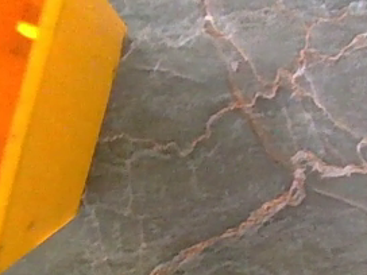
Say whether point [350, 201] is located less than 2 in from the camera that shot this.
Nope
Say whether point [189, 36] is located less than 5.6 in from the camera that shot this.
Yep
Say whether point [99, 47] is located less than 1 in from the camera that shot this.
Nope
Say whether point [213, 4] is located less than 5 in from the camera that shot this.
Yep
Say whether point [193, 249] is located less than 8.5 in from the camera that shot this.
Yep
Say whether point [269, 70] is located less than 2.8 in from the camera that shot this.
Nope
